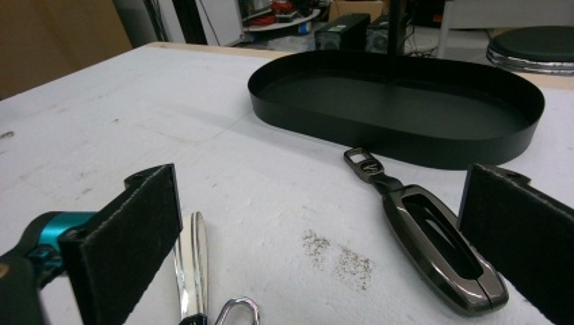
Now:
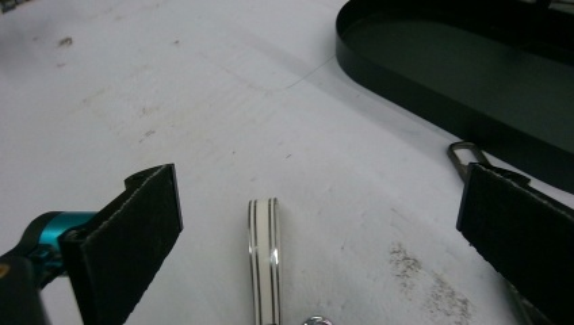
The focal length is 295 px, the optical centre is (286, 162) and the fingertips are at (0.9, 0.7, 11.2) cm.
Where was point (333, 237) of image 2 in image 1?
[254, 237]
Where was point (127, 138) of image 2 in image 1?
[64, 199]
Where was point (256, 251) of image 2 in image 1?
[182, 266]
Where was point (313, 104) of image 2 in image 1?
[235, 145]
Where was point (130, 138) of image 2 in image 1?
[66, 198]
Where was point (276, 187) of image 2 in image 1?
[204, 210]
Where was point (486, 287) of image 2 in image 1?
[382, 247]
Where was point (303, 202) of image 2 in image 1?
[228, 216]
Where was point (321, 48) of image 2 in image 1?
[241, 106]
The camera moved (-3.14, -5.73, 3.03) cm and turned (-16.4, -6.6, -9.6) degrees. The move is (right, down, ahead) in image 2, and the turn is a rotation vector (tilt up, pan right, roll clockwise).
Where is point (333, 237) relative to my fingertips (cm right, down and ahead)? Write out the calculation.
Match in image 1: (254, 237)
Lens distortion: small
Corrected for the turn = (254, 237) rotated by (16.4, 6.6, 9.6) degrees = (284, 148)
Shift in y = 148 - 237 = -89 px
Pixels from centre = 148 - 162 = -14 px
Depth = (focal length × move down - pixels from centre × move ahead) / shift = (295 × (-5.73) - (-14) × 3.03) / (-89) = (-1690.35 - (-42.42)) / (-89) = -1647.93 / (-89) = 18.5 cm
Right of the camera = (x - centre x) × depth / focal length = (333 - 286) × 18.5 / 295 = 2.9 cm
Down from the camera = (y - centre y) × depth / focal length = (237 - 162) × 18.5 / 295 = 4.7 cm
From the fingertips = (right, down, depth) - fingertips = (2.9, 4.7, 18.5) - (0.9, 0.7, 11.2) = (2.0, 4.0, 7.3) cm
Between the fingers? no
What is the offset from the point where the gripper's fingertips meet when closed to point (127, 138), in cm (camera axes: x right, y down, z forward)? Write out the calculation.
Match in image 1: (64, 199)
Lens distortion: small
Corrected for the turn = (64, 199) rotated by (16.4, 6.6, 9.6) degrees = (113, 82)
Shift in y = 82 - 138 = -56 px
Pixels from centre = 82 - 162 = -80 px
Depth = (focal length × move down - pixels from centre × move ahead) / shift = (295 × (-5.73) - (-80) × 3.03) / (-56) = (-1690.35 - (-242.4)) / (-56) = -1447.95 / (-56) = 25.9 cm
Right of the camera = (x - centre x) × depth / focal length = (127 - 286) × 25.9 / 295 = -14.0 cm
Down from the camera = (y - centre y) × depth / focal length = (138 - 162) × 25.9 / 295 = -2.1 cm
From the fingertips = (right, down, depth) - fingertips = (-14.0, -2.1, 25.9) - (0.9, 0.7, 11.2) = (-14.9, -2.8, 14.7) cm
Between the fingers? no
